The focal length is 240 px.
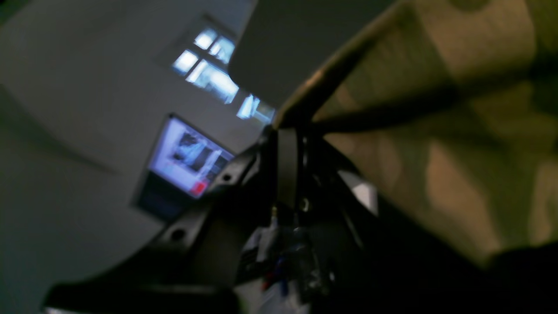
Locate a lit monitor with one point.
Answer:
[187,157]

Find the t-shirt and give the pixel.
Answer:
(436, 144)

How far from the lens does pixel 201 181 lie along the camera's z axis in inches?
42.09

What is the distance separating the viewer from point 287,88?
75.6 cm

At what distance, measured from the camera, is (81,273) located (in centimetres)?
147.6

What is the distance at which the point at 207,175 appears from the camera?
104.0cm
